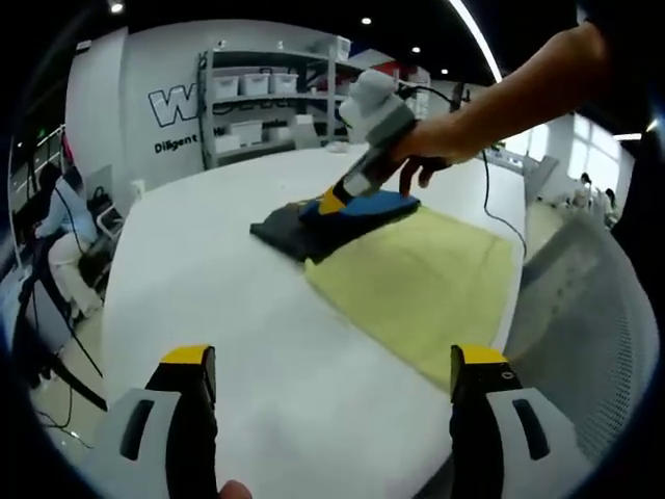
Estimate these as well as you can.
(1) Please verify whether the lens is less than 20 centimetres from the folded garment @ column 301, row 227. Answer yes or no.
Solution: no
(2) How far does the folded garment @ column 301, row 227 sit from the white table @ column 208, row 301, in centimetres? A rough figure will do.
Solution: 20 centimetres
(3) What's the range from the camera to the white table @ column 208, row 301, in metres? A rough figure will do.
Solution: 0.23 metres
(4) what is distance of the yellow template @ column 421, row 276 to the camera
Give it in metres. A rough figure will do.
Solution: 0.28 metres
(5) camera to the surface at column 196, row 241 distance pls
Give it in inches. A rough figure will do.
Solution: 14 inches
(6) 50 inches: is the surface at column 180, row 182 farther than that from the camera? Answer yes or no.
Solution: no
